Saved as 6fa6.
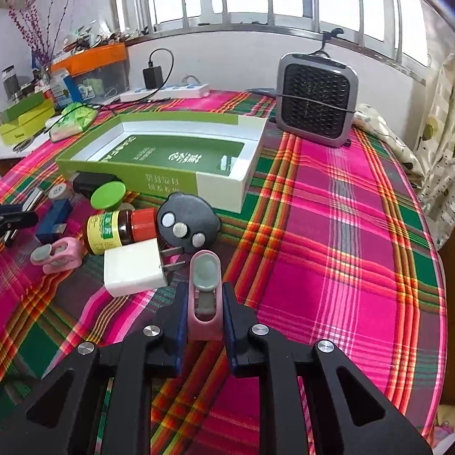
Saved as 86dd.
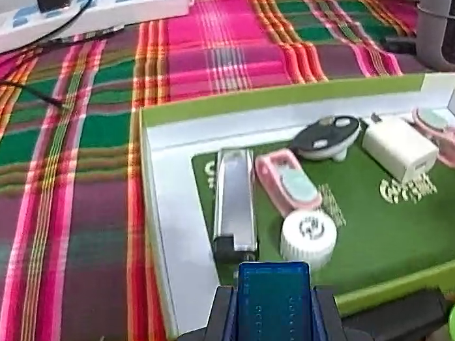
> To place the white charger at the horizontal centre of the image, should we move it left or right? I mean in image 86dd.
Left
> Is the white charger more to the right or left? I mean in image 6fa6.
Left
